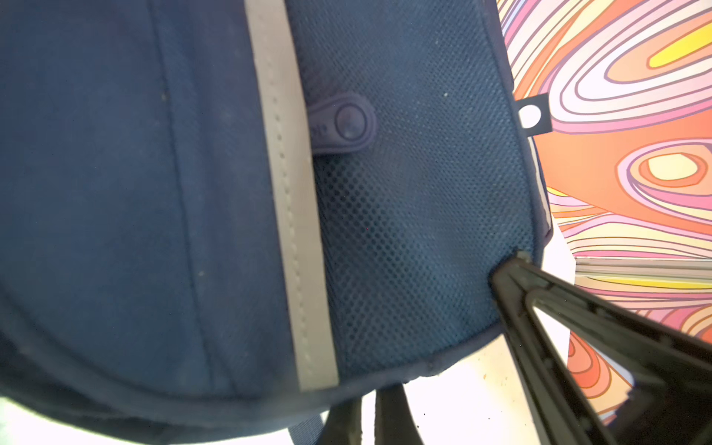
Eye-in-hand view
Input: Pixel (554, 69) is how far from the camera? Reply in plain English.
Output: The distance between the lens and pixel (554, 69) is 40.4 centimetres.
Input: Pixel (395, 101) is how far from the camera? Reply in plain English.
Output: The distance between the lens and pixel (395, 101) is 8.2 centimetres.
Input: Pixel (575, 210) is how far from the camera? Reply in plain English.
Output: The distance between the lens and pixel (575, 210) is 57.0 centimetres.
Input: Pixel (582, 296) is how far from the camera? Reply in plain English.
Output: The distance between the lens and pixel (582, 296) is 9.4 centimetres.
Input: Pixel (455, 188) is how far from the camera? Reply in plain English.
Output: The distance between the lens and pixel (455, 188) is 9.6 centimetres.
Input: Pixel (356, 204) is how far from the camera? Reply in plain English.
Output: The distance between the lens and pixel (356, 204) is 7.0 centimetres.
